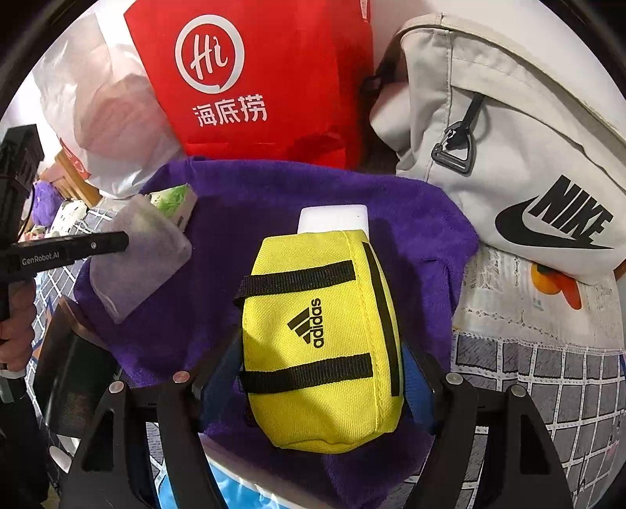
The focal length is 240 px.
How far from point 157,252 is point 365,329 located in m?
0.184

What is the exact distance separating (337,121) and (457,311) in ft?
0.572

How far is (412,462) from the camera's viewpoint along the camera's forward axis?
0.081 meters

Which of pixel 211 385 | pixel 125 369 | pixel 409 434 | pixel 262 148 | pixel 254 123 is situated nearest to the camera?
pixel 211 385

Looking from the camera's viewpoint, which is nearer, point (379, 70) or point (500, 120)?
point (500, 120)

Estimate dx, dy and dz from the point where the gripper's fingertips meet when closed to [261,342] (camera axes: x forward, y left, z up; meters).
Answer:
(-0.025, 0.027, 0.002)

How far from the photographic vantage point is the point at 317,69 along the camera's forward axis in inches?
5.21

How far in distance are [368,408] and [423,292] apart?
3.27 inches

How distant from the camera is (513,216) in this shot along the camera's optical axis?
136 mm

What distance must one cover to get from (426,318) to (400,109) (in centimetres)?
16.3

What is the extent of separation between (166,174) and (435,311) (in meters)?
0.325

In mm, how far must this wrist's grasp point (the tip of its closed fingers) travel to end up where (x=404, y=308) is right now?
55

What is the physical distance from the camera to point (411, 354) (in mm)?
87

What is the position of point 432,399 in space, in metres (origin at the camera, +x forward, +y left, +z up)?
(0.064, -0.037, -0.044)

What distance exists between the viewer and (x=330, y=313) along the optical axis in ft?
0.354

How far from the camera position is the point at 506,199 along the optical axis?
0.132 meters

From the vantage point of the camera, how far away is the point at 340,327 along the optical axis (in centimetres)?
10.3

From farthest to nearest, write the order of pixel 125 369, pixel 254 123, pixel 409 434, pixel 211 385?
pixel 254 123 > pixel 125 369 > pixel 409 434 > pixel 211 385

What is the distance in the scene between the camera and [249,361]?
99 mm

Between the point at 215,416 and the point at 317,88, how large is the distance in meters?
0.207

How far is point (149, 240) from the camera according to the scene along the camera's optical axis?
174mm

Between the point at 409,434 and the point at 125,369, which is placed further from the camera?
the point at 125,369

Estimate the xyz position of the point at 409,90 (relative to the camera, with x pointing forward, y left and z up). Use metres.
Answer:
(0.140, -0.071, 0.137)

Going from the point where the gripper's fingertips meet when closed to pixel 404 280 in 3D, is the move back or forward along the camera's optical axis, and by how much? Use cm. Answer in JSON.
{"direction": "forward", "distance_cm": 2.4}

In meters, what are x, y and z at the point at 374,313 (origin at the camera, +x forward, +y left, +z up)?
(0.105, -0.025, -0.021)

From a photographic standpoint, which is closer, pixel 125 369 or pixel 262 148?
pixel 125 369

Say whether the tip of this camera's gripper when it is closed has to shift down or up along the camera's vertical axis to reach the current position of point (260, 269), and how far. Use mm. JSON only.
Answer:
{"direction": "up", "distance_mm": 35}
